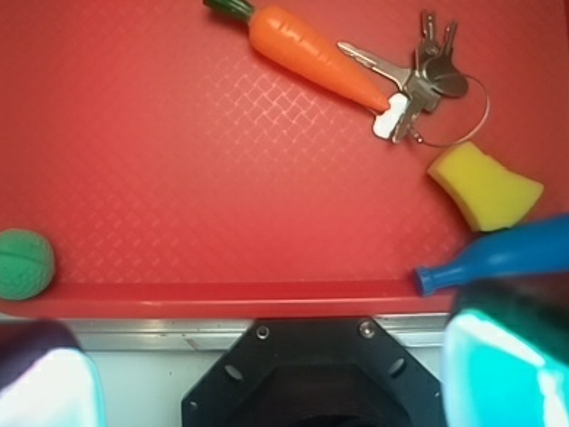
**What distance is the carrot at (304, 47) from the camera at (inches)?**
11.7 inches.

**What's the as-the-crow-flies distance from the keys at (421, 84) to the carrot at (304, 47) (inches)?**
3.2 inches.

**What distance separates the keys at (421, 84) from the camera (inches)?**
12.2 inches.

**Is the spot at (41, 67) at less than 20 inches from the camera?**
Yes.

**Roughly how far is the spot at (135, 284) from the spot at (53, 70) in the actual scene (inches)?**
6.0 inches.

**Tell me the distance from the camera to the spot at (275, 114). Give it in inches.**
12.3 inches.

